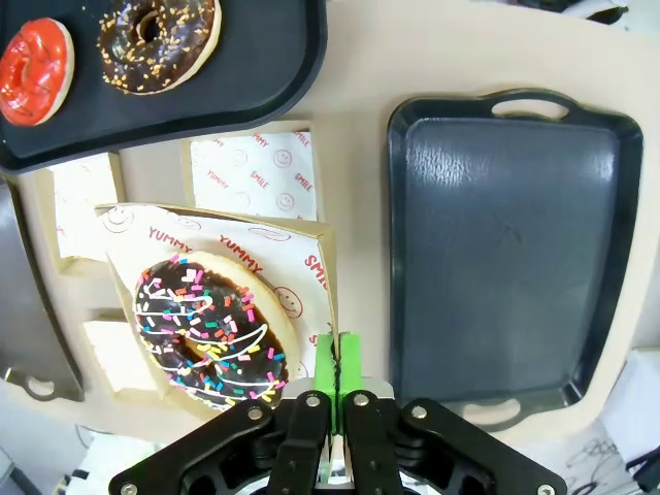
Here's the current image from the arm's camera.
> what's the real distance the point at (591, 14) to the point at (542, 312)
Straight line: 34.2 cm.
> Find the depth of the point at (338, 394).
It's about 11.7 cm away.
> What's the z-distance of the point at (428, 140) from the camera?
About 33.5 cm from the camera.
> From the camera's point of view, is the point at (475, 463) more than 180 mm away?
No.
